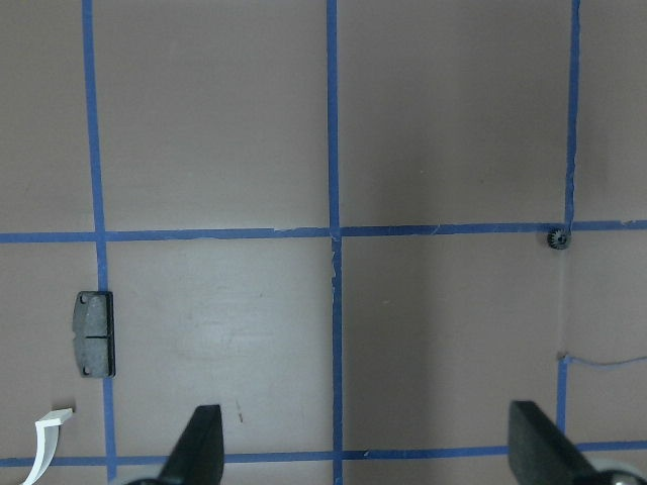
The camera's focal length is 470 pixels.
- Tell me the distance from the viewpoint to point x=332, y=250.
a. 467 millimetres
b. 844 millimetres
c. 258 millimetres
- a. 467 millimetres
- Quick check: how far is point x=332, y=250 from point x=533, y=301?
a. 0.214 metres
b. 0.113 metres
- a. 0.214 metres
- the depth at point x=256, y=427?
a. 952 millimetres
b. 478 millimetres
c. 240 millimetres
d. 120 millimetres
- b. 478 millimetres
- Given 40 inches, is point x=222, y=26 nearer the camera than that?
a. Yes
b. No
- a. Yes
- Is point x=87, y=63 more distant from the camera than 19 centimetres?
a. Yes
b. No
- a. Yes
